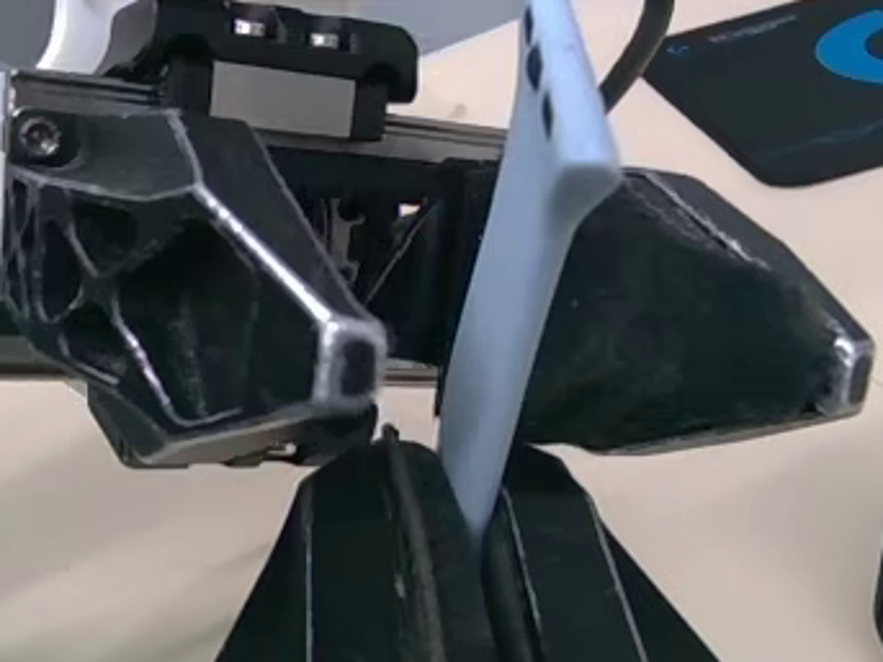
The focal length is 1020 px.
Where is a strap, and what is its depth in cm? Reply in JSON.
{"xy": [531, 235], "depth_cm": 6.5}
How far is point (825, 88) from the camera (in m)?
0.499
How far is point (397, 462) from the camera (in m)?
0.077
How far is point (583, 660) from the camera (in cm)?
6.2
